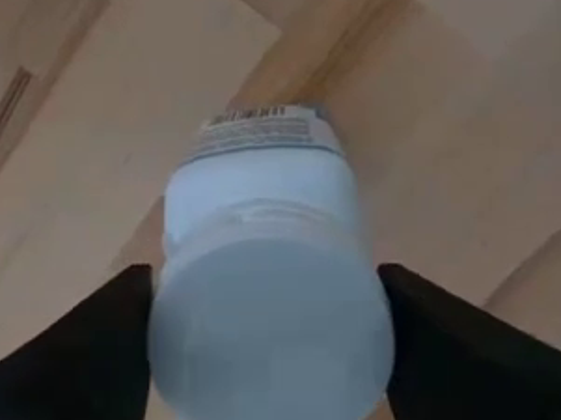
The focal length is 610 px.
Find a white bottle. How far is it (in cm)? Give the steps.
Location: (273, 338)
Opposite edges: (159, 280), (379, 280)
Size in the image = 379 - 159 = 220 px
True size ≈ 3.2 cm
Distance from the camera = focal length × true size / size in the image = 610 × 3.2 / 220 = 8.9 cm
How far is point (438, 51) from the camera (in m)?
0.155
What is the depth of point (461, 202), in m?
0.166
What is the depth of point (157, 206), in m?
0.179
